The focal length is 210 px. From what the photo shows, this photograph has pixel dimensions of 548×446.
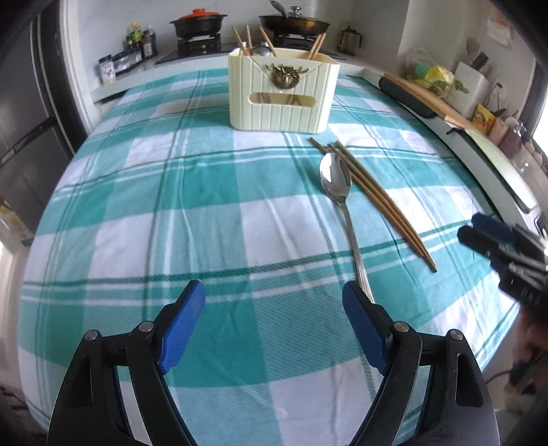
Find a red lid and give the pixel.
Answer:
(198,12)

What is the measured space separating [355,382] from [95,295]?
25.0 centimetres

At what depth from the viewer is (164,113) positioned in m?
0.36

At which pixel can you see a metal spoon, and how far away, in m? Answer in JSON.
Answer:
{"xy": [337, 181], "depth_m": 0.237}

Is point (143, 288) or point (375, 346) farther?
point (143, 288)

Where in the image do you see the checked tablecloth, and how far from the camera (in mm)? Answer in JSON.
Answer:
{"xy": [171, 213], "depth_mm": 211}

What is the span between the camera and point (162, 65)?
49.1 centimetres

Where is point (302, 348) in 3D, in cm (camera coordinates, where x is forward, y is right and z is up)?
(14.4, 2.3, -9.4)

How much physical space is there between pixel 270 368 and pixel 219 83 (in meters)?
0.61

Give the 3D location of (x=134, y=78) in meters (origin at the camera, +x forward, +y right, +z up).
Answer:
(0.464, -0.462, 0.499)

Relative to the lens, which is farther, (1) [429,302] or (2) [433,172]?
(2) [433,172]

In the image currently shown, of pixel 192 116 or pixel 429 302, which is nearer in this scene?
pixel 429 302

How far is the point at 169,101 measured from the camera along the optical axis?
39.6 centimetres

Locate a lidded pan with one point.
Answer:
(294,20)

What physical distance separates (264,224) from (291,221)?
28 millimetres

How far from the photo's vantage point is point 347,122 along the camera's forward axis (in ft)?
1.19

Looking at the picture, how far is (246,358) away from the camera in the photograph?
0.453 feet

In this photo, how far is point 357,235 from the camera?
0.21m

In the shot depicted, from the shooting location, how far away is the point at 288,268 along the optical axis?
7.30 inches

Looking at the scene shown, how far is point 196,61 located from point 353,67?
0.56m

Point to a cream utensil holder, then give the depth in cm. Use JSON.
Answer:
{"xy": [281, 100], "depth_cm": 27.3}

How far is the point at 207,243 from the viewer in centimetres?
19.5
